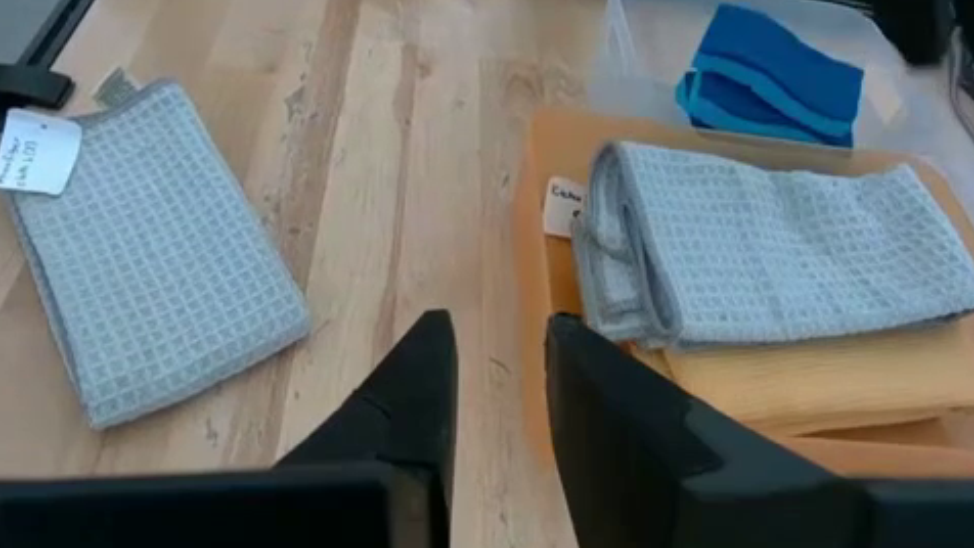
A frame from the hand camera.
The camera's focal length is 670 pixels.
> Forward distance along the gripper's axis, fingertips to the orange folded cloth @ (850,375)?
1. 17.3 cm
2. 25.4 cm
1
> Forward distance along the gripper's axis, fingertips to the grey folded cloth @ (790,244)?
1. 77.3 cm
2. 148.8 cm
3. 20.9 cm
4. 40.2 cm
3
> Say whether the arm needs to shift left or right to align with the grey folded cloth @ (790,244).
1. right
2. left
1
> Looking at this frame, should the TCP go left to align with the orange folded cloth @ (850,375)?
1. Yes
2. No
2
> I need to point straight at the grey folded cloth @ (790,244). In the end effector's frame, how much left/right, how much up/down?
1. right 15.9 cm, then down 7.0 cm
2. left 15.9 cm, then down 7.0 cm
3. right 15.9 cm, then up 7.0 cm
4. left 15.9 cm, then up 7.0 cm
1
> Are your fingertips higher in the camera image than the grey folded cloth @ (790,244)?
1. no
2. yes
1
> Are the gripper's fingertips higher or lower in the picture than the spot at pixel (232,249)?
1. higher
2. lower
2
